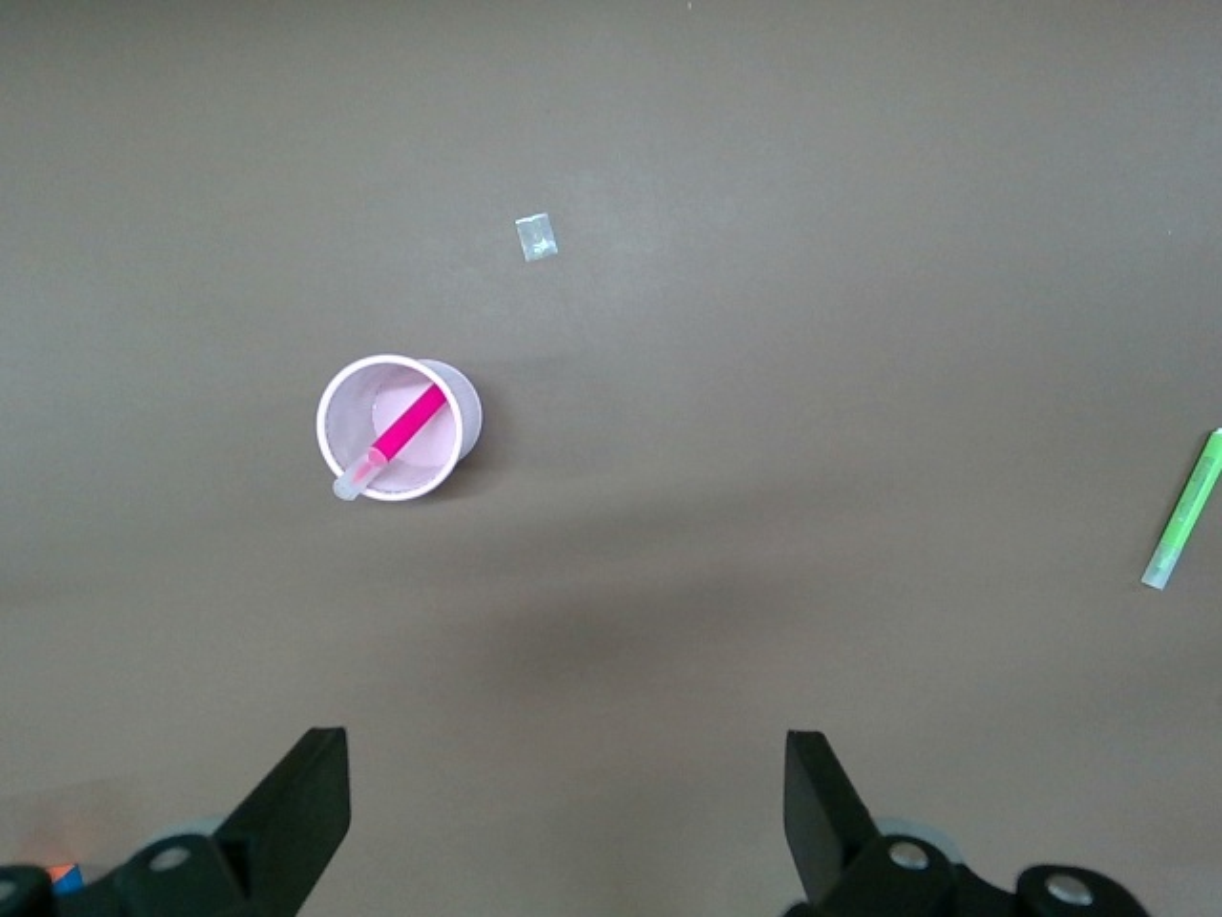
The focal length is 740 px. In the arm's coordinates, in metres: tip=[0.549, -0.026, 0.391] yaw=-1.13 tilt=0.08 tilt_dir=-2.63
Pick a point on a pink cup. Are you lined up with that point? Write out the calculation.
Pink cup: pixel (329, 409)
Going straight down, the gripper lands at: (600, 463)
Error right in the picture ≈ -0.165 m
Error up in the picture ≈ 0.050 m
Picture right, in the arm's axes = (cos(yaw), sin(yaw)) = (cos(-1.13), sin(-1.13)) = (0.427, -0.904)
Picture up, in the arm's axes = (-sin(yaw), cos(yaw)) = (0.904, 0.427)
Move = error right × picture right + error up × picture up = -0.165 × (0.427, -0.904) + 0.050 × (0.904, 0.427) = (-0.025, 0.171) m
Target = tip + move = (0.549, -0.026) + (-0.025, 0.171) = (0.524, 0.145) m
Length of the move = √((-0.025)² + 0.171²) = 0.173 m
Lined up (within 0.02 m)? 0.173 ≥ 0.02, so no
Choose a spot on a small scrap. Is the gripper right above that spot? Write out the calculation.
Small scrap: pixel (535, 239)
Going straight down, the gripper lands at: (600, 463)
Error right in the picture ≈ -0.041 m
Error up in the picture ≈ 0.160 m
Picture right, in the arm's axes = (cos(yaw), sin(yaw)) = (cos(-1.13), sin(-1.13)) = (0.427, -0.904)
Picture up, in the arm's axes = (-sin(yaw), cos(yaw)) = (0.904, 0.427)
Move = error right × picture right + error up × picture up = -0.041 × (0.427, -0.904) + 0.160 × (0.904, 0.427) = (0.127, 0.105) m
Target = tip + move = (0.549, -0.026) + (0.127, 0.105) = (0.676, 0.079) m
Length of the move = √(0.127² + 0.105²) = 0.165 m
Lined up (within 0.02 m)? 0.165 ≥ 0.02, so no
